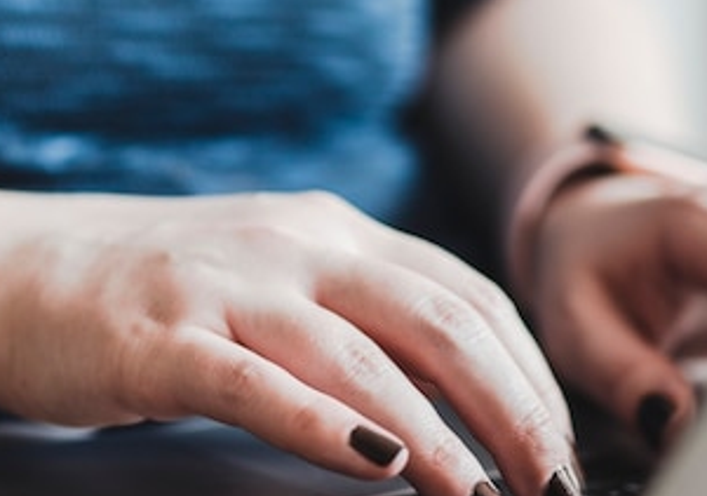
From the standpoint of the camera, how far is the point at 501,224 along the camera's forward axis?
2.83ft

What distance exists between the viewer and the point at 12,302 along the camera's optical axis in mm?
532

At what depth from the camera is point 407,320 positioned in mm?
489

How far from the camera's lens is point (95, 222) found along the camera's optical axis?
0.56m

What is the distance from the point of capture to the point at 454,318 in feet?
1.60

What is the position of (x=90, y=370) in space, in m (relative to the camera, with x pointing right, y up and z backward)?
(-0.08, -0.04, -0.50)

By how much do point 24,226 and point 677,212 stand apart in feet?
0.87

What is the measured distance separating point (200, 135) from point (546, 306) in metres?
0.19

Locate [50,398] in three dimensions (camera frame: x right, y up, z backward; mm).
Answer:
(-95, -47, -529)

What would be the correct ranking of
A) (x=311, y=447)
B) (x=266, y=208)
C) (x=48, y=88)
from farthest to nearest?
(x=48, y=88) → (x=266, y=208) → (x=311, y=447)

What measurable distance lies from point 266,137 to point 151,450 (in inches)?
10.4

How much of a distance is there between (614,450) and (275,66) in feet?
0.91

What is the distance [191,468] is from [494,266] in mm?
368

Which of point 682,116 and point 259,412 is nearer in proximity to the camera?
point 259,412

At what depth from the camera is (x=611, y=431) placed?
2.12 feet

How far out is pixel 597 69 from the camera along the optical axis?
91 cm

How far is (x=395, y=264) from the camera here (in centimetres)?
52

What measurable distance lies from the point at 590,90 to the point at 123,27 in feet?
0.90

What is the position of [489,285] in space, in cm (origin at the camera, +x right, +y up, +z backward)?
(4, -1, -51)

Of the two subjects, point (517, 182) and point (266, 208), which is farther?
point (517, 182)

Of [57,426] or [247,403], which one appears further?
[57,426]

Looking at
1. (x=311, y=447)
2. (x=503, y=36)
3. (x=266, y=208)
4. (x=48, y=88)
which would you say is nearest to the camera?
(x=311, y=447)

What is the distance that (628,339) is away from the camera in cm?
66
